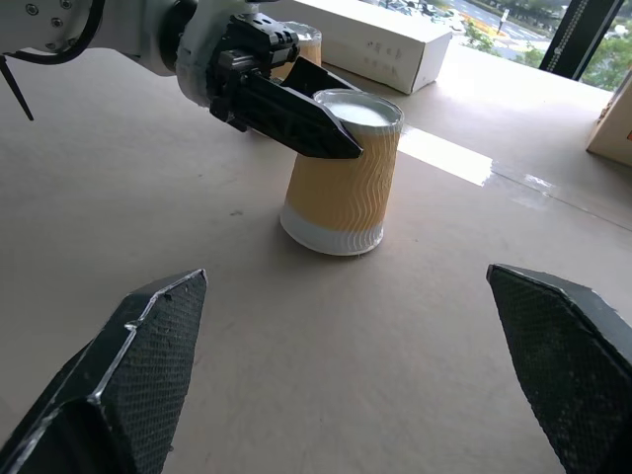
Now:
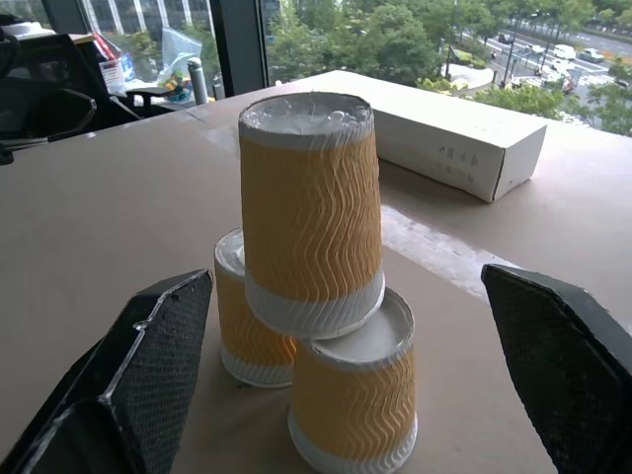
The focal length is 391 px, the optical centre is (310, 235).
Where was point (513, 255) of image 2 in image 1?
[435, 131]
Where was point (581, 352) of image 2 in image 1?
on the gripper
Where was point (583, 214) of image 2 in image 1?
[477, 105]
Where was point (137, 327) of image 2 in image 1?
on the gripper
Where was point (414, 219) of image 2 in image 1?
hidden
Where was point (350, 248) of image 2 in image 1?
moved
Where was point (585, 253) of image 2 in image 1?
[482, 128]
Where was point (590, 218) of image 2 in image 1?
[482, 107]
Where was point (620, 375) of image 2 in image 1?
on the gripper
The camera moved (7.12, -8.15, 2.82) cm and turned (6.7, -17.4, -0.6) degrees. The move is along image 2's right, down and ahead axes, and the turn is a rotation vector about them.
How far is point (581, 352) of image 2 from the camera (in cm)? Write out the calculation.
Same point in image 1: it moves with the camera, so can't triangulate
Estimated depth ~ 6.6 cm
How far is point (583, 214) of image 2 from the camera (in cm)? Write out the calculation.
Same point in image 1: (477, 105)
Lens distortion: small
Corrected for the turn = (477, 105) rotated by (-6.7, 17.4, 0.6) degrees = (636, 136)
Disparity in y = 136 - 214 = -78 px
Pixels from centre = 136 - 235 = -99 px
Depth = (focal length * move down - pixels from centre * move ahead) / disparity = (391 * (-8.15) - (-99) * 2.82) / (-78) = (-3186.65 - (-279.18)) / (-78) = -2907.47 / (-78) = 37.3 cm
